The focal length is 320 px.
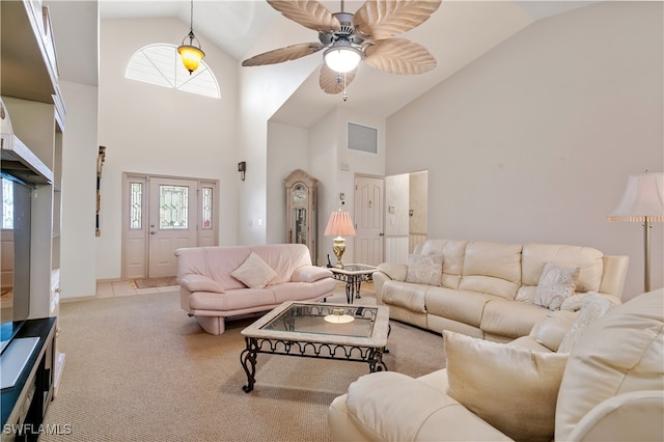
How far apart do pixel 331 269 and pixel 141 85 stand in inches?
195

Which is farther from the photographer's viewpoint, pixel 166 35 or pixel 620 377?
pixel 166 35

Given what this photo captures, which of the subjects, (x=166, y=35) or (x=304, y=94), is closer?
(x=304, y=94)

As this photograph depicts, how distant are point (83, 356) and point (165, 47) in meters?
5.68

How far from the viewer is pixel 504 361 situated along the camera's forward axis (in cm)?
96

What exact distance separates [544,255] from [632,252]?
1161 mm

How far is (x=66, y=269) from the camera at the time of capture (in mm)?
4207

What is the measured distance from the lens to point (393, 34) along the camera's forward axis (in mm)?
2229

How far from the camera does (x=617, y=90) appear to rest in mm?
3439

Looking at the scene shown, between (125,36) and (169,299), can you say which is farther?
(125,36)

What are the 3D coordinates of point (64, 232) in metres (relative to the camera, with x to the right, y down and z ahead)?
(-3.47, 0.15, 4.16)

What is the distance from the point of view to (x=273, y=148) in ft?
18.2

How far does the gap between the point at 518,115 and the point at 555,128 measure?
482mm

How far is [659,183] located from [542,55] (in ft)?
8.14

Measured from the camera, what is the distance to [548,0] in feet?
12.2

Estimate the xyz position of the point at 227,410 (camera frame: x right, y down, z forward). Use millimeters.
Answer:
(-612, 1111, 1879)

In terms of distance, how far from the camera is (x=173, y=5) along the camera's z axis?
556 centimetres

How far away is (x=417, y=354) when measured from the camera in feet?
8.86

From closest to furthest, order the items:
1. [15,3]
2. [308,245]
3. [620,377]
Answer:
[620,377]
[15,3]
[308,245]

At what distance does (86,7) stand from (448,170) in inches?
182

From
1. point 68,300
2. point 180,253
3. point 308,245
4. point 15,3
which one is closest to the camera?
point 15,3

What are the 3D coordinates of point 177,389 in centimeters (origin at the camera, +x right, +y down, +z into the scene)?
(-102, 111, 211)

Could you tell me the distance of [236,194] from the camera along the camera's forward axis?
6797mm
